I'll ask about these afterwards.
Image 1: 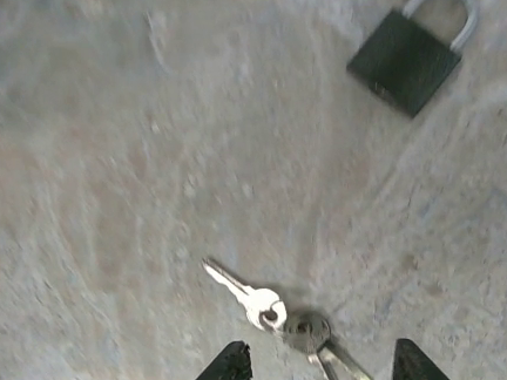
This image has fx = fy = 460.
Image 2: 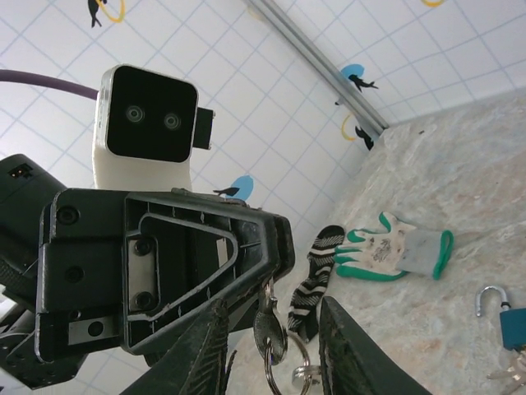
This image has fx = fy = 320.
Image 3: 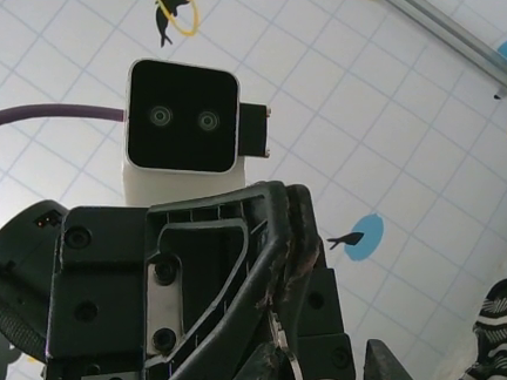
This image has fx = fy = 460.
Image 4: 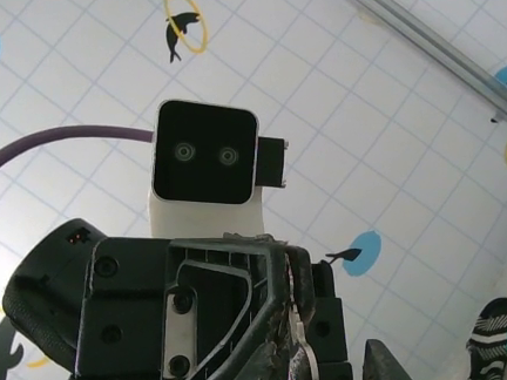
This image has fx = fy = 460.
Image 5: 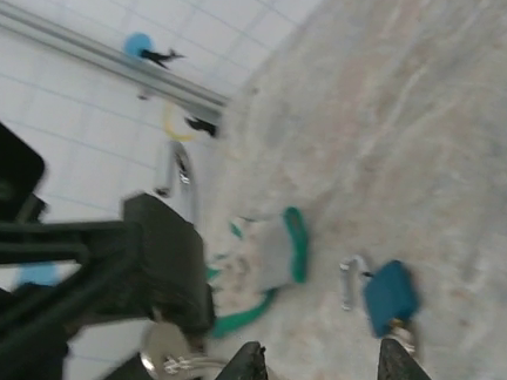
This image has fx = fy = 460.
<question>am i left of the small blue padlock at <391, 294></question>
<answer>yes</answer>
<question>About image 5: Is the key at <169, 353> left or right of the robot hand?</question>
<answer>left</answer>
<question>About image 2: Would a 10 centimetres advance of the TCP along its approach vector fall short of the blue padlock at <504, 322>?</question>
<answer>yes</answer>
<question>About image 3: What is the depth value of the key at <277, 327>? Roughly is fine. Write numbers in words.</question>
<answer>eleven centimetres</answer>
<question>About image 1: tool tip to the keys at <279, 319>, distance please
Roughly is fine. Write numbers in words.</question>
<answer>nine centimetres</answer>
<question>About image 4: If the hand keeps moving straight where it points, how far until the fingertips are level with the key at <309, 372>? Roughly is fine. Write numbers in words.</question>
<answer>two centimetres</answer>
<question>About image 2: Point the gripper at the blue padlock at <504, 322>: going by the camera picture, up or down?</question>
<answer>down</answer>
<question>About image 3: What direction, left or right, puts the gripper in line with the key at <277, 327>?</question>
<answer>left</answer>
